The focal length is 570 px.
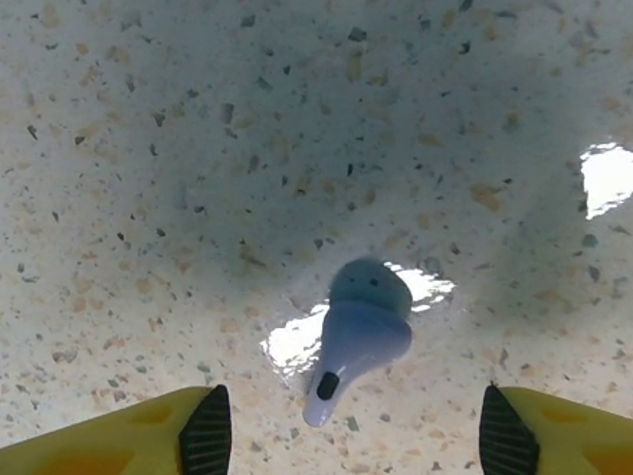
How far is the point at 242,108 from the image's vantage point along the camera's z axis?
0.096 meters

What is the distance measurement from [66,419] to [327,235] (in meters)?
0.080

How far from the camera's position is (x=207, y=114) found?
9.7cm

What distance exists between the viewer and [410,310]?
0.107 metres

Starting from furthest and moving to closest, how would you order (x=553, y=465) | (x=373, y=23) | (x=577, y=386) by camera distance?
1. (x=577, y=386)
2. (x=373, y=23)
3. (x=553, y=465)

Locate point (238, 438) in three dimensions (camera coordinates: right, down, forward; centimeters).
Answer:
(-1.7, 4.4, 12.8)

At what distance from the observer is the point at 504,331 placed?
0.105m

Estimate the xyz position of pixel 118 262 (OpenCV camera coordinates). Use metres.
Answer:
(-0.039, 0.005, 0.114)

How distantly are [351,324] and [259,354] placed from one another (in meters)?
0.027

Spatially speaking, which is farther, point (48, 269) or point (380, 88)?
point (48, 269)

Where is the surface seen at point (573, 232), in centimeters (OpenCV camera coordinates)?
(4.4, -0.1, 9.5)

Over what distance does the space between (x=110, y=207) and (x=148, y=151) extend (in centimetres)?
1.5

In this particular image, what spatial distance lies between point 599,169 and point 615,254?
0.016 meters

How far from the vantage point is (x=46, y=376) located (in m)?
0.130

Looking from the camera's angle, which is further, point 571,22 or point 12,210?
point 12,210

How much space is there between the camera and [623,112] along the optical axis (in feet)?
0.279

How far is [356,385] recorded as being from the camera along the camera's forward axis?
116 millimetres

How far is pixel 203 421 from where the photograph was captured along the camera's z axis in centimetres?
8.4

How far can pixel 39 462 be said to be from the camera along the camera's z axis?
0.230 feet

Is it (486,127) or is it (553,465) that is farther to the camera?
(486,127)

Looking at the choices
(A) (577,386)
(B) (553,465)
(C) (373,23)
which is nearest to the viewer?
(B) (553,465)

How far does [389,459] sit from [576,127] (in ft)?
0.260
